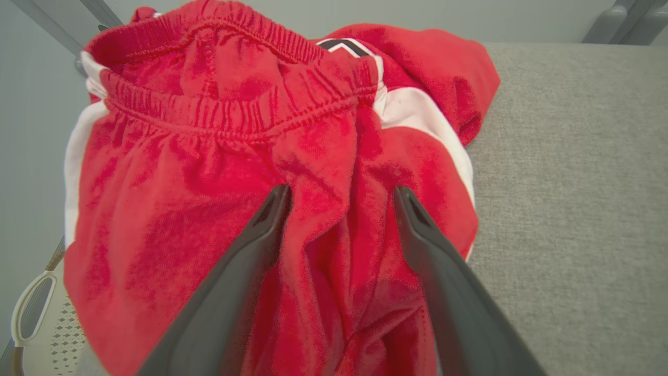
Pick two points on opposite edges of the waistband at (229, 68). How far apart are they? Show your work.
Actual span ≈ 14.6 cm
Edge pixels: (91, 41), (373, 97)
Span in pixels = √((373 - 91)² + (97 - 41)²) = 288 px
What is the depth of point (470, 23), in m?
0.435
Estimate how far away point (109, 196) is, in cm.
11.7
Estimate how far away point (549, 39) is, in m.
0.429
